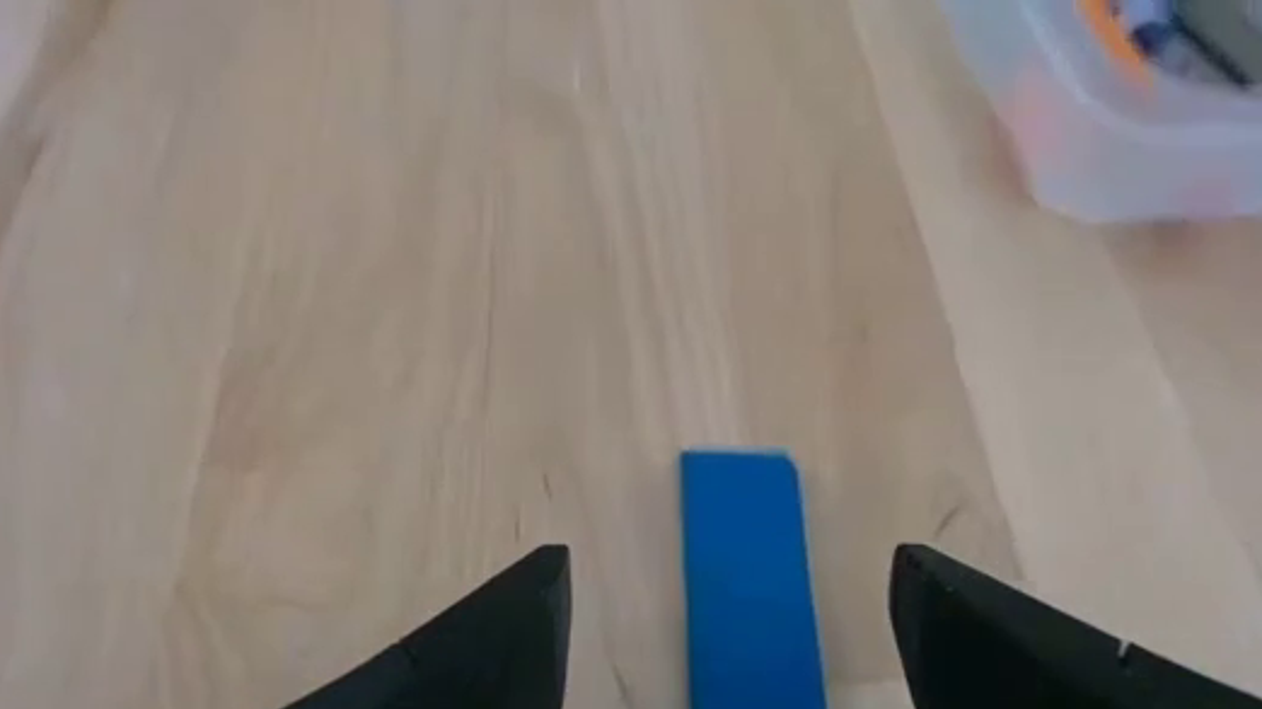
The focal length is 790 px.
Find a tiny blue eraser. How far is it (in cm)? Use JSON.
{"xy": [750, 594], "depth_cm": 12.6}
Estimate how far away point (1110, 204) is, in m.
0.171
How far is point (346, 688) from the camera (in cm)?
6.6
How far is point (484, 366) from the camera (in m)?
0.146
